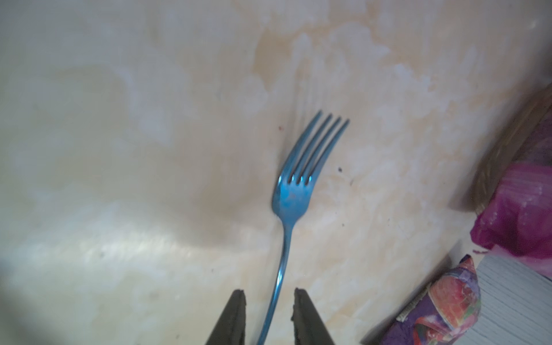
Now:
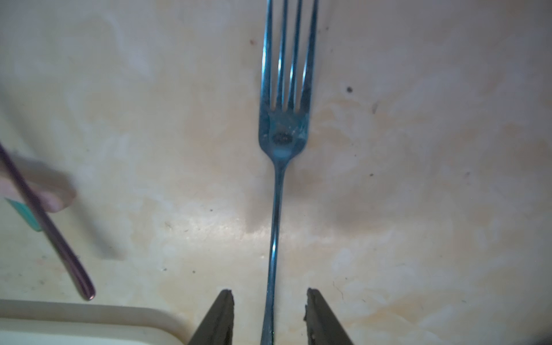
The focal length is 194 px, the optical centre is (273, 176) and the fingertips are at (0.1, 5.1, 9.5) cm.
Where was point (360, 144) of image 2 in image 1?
[339, 205]
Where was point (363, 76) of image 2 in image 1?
[349, 161]
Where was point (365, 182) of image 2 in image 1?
[338, 230]
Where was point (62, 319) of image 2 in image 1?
out of view
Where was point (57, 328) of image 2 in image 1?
out of view
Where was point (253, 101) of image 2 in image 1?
[272, 173]
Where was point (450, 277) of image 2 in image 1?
[372, 282]
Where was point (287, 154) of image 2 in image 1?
[294, 215]
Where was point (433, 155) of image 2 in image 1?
[376, 209]
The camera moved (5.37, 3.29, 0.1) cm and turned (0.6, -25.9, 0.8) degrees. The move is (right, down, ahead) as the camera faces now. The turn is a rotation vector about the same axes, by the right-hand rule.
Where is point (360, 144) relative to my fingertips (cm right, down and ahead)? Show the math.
Same point in image 1: (339, 205)
Lens distortion: small
Corrected for the turn = (339, 205) rotated by (-0.6, 25.9, -0.8) degrees = (466, 215)
Parallax in x = 466 - 360 = 106 px
Pixels from centre = 466 - 273 = 193 px
Depth = (focal length * move right - pixels from centre * move ahead) / parallax = (194 * 5.37 - 193 * 0.1) / 106 = (1041.78 - 19.3) / 106 = 1022.48 / 106 = 9.6 cm
Right of the camera = (x - centre x) * depth / focal length = (360 - 273) * 9.6 / 194 = 4.3 cm
Down from the camera = (y - centre y) * depth / focal length = (144 - 176) * 9.6 / 194 = -1.6 cm
Offset = (right, down, depth) - fingertips = (4.3, -1.6, 9.6) - (0.1, 5.1, 9.5) = (4.2, -6.7, 0.1) cm
Would closing now pinch that exact spot? no
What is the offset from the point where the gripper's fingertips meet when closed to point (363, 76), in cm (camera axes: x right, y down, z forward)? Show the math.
Same point in image 1: (349, 161)
Lens distortion: small
Corrected for the turn = (349, 161) rotated by (-0.6, 25.9, -0.8) degrees = (483, 156)
Parallax in x = 483 - 363 = 120 px
Pixels from centre = 483 - 273 = 210 px
Depth = (focal length * move right - pixels from centre * move ahead) / parallax = (194 * 5.37 - 210 * 0.1) / 120 = (1041.78 - 21) / 120 = 1020.78 / 120 = 8.5 cm
Right of the camera ~ 4.0 cm
Down from the camera ~ -4.1 cm
Offset = (right, down, depth) - fingertips = (4.0, -4.1, 8.5) - (0.1, 5.1, 9.5) = (3.9, -9.2, -1.0) cm
Would closing now pinch that exact spot? no
